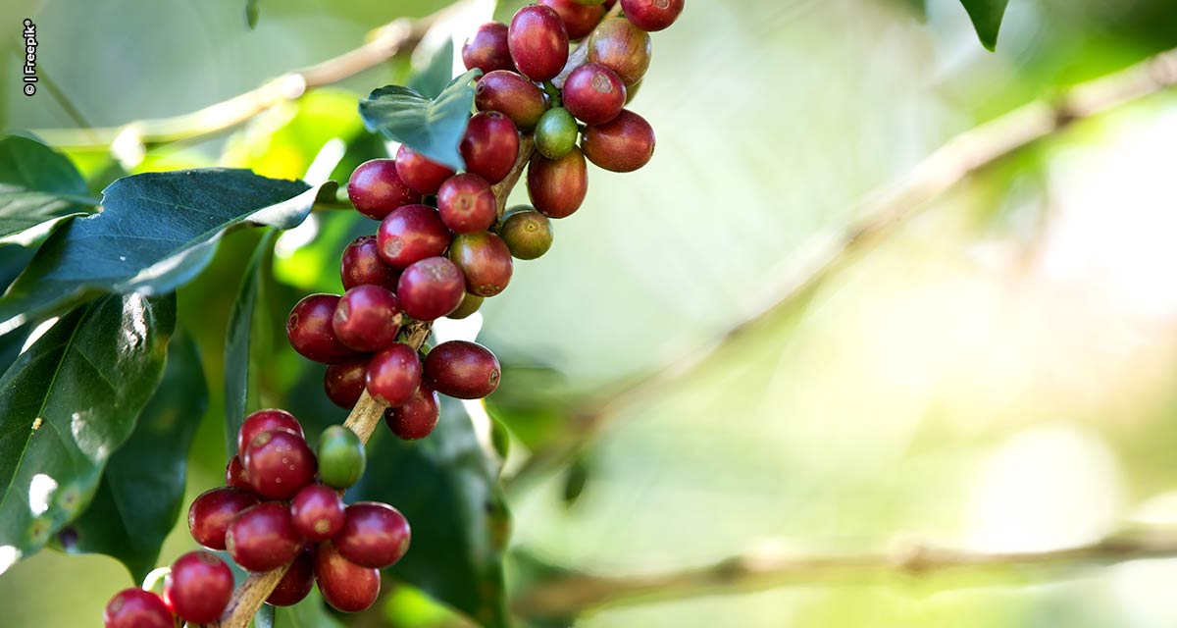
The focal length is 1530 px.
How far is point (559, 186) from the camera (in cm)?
30.0
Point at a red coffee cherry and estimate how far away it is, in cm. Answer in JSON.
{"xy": [379, 188], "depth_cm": 29.6}
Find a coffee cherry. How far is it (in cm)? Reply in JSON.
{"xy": [463, 370], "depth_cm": 29.2}
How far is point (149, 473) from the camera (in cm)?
36.2
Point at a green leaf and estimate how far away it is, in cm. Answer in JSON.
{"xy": [146, 471], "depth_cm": 36.2}
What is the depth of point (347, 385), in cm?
29.9
